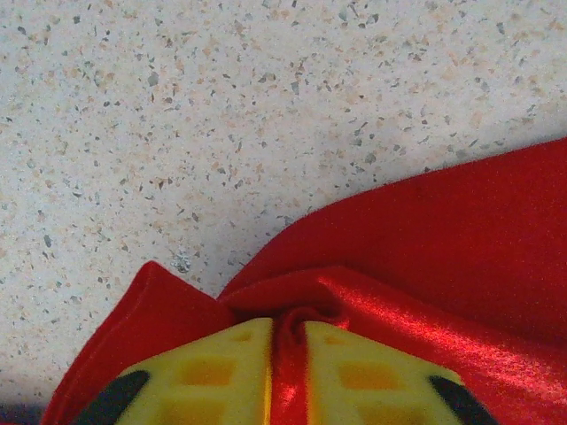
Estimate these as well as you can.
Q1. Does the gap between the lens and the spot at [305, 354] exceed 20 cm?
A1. No

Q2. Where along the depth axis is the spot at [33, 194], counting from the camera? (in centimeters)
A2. 14.8

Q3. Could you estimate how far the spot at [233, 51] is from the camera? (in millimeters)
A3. 121

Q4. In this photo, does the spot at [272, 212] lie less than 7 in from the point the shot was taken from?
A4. Yes

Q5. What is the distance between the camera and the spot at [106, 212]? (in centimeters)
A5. 14.2

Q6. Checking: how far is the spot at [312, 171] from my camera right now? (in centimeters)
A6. 12.2

